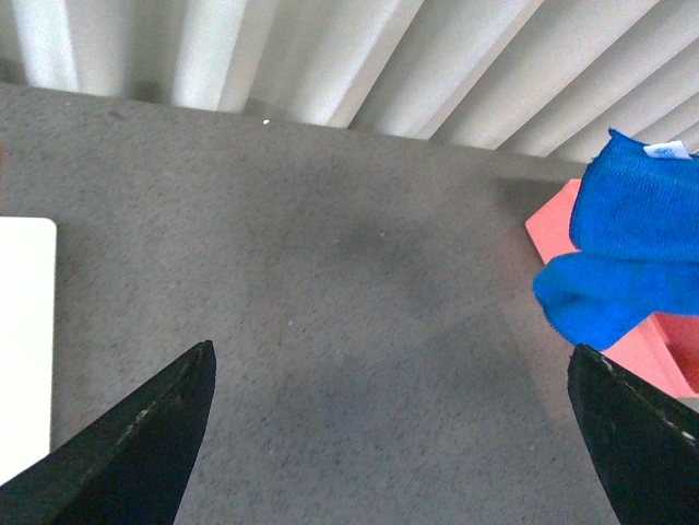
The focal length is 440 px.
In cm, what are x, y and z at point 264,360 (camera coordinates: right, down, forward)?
(-7.8, 8.5, 40.7)

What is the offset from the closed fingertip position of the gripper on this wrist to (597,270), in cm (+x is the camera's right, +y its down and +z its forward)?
(16.4, -2.0, 19.8)

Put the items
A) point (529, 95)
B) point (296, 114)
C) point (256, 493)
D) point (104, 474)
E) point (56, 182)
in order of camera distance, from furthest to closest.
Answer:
point (529, 95) > point (296, 114) > point (56, 182) > point (256, 493) > point (104, 474)

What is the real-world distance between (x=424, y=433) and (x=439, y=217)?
1.020ft

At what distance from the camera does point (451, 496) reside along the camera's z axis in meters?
0.42

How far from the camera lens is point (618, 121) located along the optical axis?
32.02 inches

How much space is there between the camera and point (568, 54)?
1.970ft

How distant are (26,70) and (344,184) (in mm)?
359

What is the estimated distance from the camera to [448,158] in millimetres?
716

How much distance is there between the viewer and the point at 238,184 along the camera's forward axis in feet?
1.63

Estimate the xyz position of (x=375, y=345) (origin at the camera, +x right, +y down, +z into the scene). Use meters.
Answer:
(0.028, 0.082, 0.471)

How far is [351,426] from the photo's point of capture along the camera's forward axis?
41.4cm

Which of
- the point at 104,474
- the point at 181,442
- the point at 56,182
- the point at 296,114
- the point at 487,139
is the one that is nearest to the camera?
the point at 104,474

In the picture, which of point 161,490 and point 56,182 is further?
point 56,182

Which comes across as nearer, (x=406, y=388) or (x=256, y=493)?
(x=256, y=493)

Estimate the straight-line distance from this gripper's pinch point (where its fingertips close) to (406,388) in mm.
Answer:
380

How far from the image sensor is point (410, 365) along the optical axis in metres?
0.48

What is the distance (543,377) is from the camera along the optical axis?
0.56 meters

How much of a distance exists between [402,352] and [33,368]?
336 millimetres

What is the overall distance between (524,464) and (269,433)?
295mm

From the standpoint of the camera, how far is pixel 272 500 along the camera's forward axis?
0.35m

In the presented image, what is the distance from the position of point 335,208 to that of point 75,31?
0.31 metres

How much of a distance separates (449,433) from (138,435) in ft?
1.44

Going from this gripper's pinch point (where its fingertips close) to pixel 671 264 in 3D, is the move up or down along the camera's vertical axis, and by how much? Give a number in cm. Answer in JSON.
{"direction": "up", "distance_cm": 2.4}

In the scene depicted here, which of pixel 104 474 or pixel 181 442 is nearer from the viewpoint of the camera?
pixel 104 474

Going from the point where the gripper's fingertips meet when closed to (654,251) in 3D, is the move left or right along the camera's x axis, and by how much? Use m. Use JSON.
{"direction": "right", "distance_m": 0.179}

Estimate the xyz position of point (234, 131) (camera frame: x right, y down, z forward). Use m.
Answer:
(-0.140, -0.168, 0.533)
